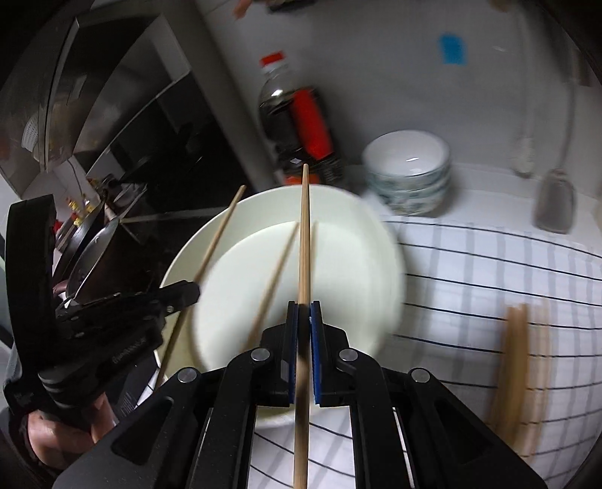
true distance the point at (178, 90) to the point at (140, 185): 100.6 cm.
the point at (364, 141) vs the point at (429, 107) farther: The point at (364, 141).
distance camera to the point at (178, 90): 26.5 cm.
